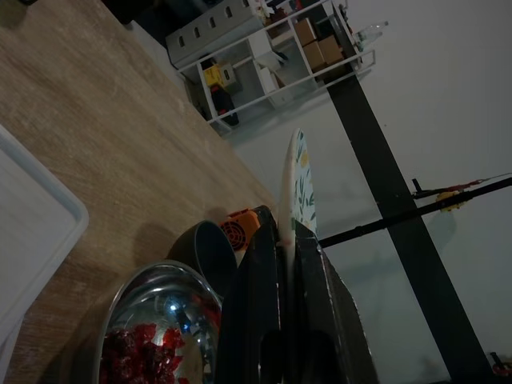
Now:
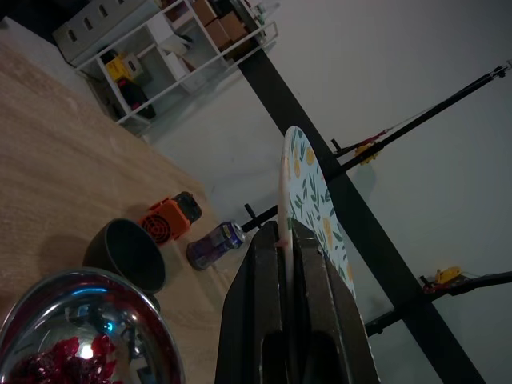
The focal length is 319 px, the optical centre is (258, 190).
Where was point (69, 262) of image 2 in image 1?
[156, 251]
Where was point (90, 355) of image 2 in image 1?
[161, 344]
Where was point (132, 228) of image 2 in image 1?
[217, 232]
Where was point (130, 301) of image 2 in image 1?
[207, 303]
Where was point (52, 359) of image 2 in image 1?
[134, 339]
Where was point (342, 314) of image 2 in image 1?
on the gripper
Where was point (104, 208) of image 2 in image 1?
[191, 206]
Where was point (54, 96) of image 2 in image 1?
[168, 95]
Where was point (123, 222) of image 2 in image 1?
[210, 225]
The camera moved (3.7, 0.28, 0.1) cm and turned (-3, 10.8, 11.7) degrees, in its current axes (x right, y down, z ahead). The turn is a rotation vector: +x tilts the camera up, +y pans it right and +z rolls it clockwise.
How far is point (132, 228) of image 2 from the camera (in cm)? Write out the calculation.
Same point in image 1: (217, 232)
Lens distortion: small
With the camera's turn undone = (217, 232) rotated by (3, -10.8, -11.7) degrees = (163, 230)
Shift in x = 163 − 132 = 31 px
Pixels from centre = 163 − 258 = -95 px
Depth = (focal length × move right − pixels from centre × move ahead) ÷ shift = (319 × 3.7 − (-95) × 0.1) ÷ 31 = (1180.3 − (-9.5)) ÷ 31 = 1189.8 ÷ 31 = 38.4 cm
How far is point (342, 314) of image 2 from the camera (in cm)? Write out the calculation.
Same point in image 1: it moves with the camera, so can't triangulate
Estimated depth ≈ 6.9 cm
